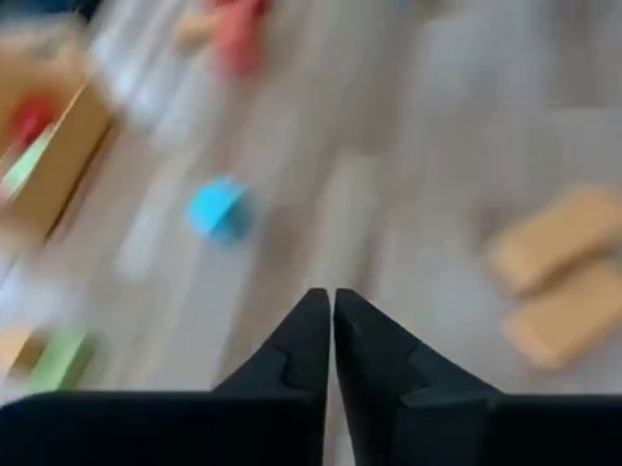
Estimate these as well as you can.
Q: Of the orange bars at (x=565, y=273) and the spot at pixel (x=472, y=36), which one is farther from the camera?
A) the spot at pixel (x=472, y=36) B) the orange bars at (x=565, y=273)
A: A)
Q: So which is further, the spot at pixel (x=395, y=443) or the spot at pixel (x=277, y=203)?
A) the spot at pixel (x=277, y=203) B) the spot at pixel (x=395, y=443)
A: A)
Q: For my depth test, please say which of the spot at pixel (x=276, y=238) and the spot at pixel (x=419, y=294) is the farther object.
A) the spot at pixel (x=419, y=294) B) the spot at pixel (x=276, y=238)
A: B)
Q: distance from camera to the spot at pixel (x=334, y=290)?
A) 44.6 centimeters B) 27.3 centimeters C) 72.8 centimeters D) 118.8 centimeters
A: B)
Q: In this picture, how far from the camera is the spot at pixel (x=277, y=264)?
A) 14.5 centimeters B) 29.2 centimeters C) 59.1 centimeters
A: B)
